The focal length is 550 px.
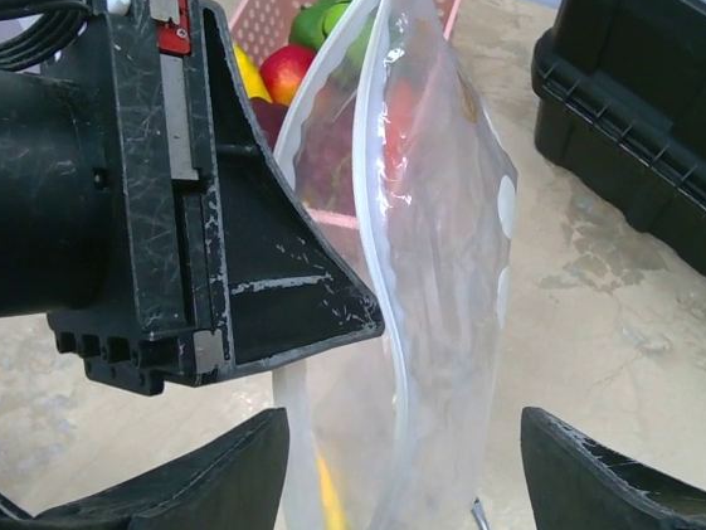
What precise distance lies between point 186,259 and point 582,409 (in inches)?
14.80

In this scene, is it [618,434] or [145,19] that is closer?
[145,19]

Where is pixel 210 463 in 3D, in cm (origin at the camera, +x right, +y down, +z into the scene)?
(-2.5, 3.5, 9.8)

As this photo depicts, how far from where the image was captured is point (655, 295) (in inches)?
17.80

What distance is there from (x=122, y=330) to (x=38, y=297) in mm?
20

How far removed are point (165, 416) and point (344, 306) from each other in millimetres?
326

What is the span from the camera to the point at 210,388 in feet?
1.535

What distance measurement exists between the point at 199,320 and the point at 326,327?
5.7cm

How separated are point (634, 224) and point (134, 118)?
1.523ft

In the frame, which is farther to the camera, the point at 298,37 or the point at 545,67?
the point at 298,37

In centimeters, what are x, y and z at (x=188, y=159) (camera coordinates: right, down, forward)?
(-3.9, -2.5, 13.5)

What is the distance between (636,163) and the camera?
0.396 m

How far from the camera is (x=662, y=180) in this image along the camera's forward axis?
0.385 metres

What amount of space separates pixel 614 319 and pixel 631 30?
22.8cm

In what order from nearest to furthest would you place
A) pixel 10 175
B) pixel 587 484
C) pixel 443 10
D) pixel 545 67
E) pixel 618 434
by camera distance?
pixel 587 484
pixel 10 175
pixel 618 434
pixel 545 67
pixel 443 10

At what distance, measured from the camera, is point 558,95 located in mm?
427

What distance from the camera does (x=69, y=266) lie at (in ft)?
0.423

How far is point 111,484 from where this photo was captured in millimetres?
443

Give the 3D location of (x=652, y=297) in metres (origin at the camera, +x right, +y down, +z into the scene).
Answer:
(0.262, 0.028, 0.452)

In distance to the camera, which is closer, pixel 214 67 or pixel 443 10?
pixel 214 67

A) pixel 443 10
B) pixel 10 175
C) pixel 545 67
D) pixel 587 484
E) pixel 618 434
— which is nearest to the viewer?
pixel 587 484

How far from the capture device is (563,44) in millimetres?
414

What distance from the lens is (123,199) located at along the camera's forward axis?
0.122 metres
